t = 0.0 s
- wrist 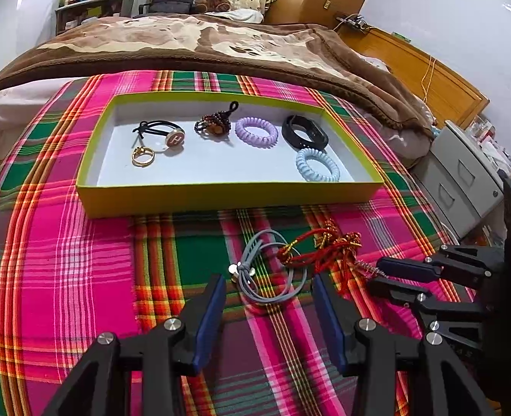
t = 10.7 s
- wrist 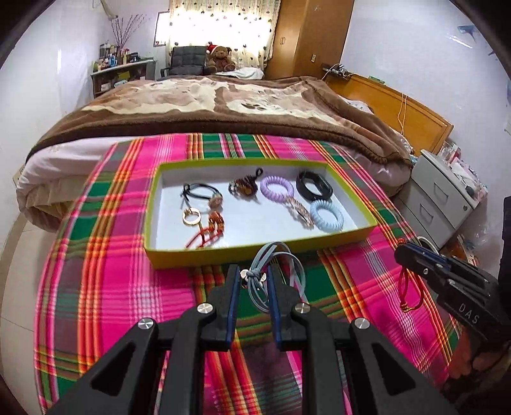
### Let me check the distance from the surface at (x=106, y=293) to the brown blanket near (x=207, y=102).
887 millimeters

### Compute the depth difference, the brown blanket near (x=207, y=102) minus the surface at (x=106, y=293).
636 millimeters

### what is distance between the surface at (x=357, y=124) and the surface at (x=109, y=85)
2503 millimeters

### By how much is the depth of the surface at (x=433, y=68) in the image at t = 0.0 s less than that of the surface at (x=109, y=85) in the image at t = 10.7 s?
469 millimeters

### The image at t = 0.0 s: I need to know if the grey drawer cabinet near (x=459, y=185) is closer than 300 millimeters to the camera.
no

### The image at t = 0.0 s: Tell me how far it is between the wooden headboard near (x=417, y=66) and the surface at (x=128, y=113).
1620 millimeters

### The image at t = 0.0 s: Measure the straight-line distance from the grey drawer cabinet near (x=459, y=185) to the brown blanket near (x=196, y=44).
1144 millimeters

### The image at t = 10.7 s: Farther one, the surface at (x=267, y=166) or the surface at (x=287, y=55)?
the surface at (x=287, y=55)

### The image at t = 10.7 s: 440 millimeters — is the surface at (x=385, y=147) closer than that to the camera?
no

